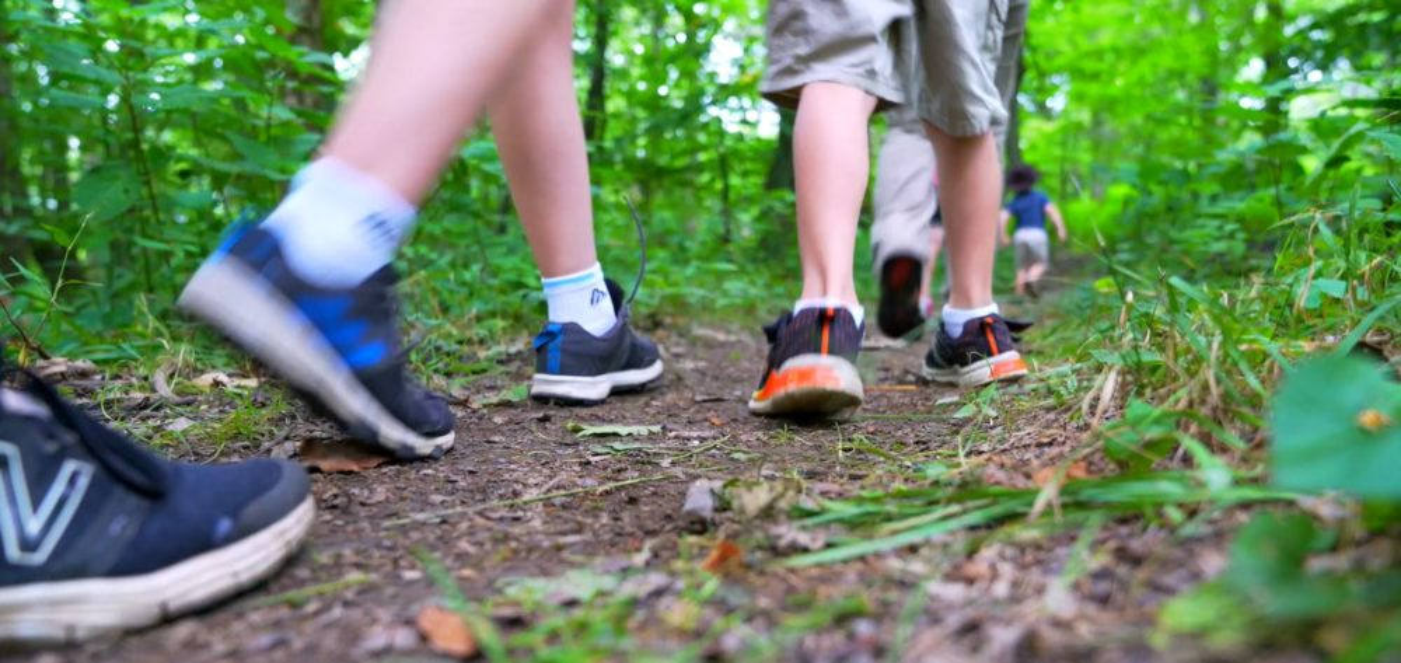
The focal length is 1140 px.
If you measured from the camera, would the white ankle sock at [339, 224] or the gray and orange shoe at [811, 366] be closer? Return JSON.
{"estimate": "white ankle sock"}

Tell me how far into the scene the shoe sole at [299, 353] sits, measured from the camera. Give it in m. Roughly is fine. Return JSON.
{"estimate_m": 0.75}

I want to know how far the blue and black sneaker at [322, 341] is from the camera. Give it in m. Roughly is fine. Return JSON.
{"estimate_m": 0.76}

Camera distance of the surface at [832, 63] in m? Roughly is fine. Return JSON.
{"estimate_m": 1.17}

